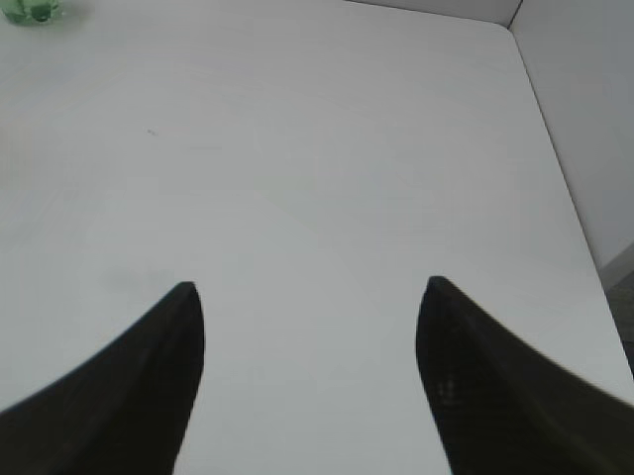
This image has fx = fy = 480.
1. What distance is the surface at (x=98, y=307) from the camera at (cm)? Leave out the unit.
36.3
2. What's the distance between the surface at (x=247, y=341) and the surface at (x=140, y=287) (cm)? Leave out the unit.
9.4
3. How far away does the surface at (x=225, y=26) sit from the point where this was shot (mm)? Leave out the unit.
571
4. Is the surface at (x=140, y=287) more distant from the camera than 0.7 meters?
no
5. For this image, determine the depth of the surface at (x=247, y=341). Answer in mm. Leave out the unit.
362
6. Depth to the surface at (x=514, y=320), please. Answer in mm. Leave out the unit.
399
